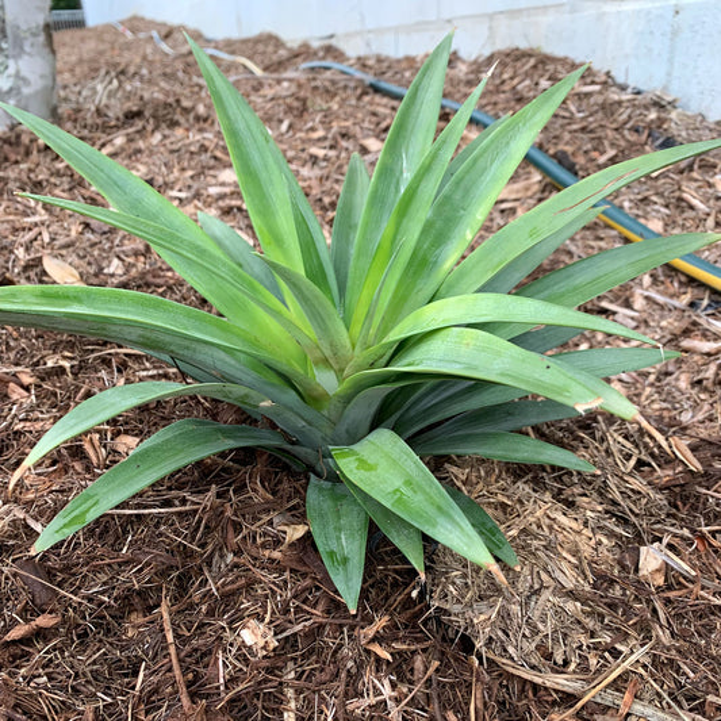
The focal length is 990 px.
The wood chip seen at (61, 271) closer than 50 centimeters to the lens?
no
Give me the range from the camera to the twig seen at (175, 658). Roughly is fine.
76 centimeters
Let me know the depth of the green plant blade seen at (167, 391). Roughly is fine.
71 centimeters
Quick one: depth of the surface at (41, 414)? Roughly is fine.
92 centimeters
